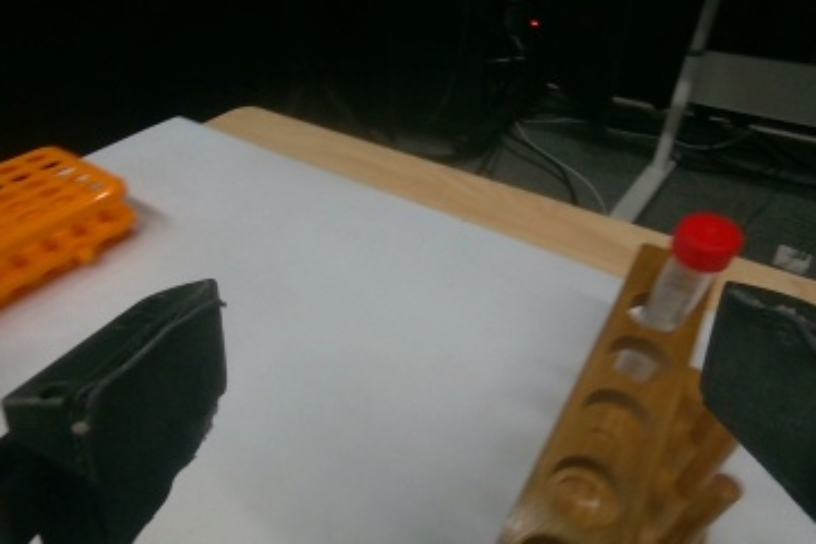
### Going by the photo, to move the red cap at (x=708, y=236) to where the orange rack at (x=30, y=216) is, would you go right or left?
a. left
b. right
a.

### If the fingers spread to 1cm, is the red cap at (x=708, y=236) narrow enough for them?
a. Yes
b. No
b.

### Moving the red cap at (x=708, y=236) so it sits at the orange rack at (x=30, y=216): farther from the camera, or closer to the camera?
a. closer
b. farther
b.

